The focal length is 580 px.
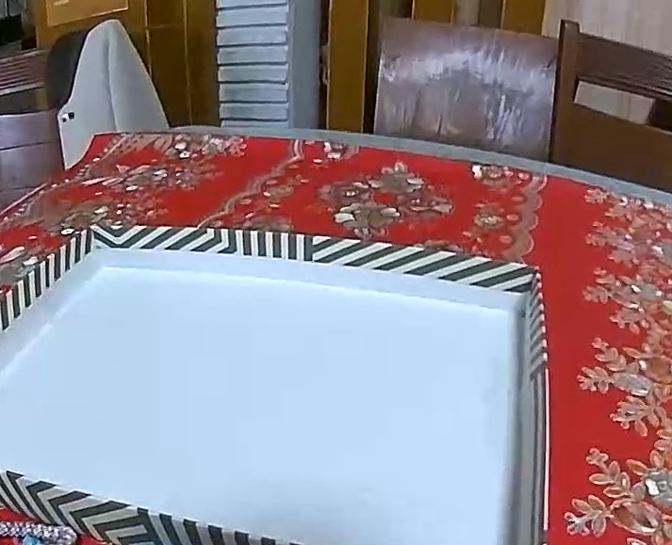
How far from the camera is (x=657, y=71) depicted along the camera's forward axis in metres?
0.839

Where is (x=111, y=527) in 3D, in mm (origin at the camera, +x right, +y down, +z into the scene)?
(-94, 96, 204)

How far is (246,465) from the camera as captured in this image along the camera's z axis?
0.256m

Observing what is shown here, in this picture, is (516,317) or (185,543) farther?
(516,317)

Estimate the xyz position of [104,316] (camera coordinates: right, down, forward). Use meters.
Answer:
(-0.158, 0.022, 0.371)

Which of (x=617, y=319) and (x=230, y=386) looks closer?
(x=230, y=386)

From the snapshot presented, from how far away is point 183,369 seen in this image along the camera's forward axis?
31.9 cm

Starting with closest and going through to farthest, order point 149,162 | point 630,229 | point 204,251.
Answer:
point 204,251, point 630,229, point 149,162

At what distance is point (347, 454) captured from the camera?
260 millimetres

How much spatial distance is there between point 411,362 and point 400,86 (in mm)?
897

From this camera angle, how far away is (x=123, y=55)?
101.4cm

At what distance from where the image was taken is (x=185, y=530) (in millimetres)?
189

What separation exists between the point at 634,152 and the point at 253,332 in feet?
2.652

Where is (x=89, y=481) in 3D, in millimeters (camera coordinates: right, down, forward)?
(-123, 92, 249)

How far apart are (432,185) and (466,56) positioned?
573 mm

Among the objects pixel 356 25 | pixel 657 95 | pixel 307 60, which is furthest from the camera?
pixel 307 60

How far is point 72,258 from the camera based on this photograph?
401 millimetres

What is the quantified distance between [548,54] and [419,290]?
30.02 inches

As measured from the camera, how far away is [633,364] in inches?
12.58

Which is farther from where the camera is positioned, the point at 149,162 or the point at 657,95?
the point at 657,95

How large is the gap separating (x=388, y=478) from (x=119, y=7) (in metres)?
1.298

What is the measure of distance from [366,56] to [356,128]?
16.7cm

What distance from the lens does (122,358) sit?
0.331 metres
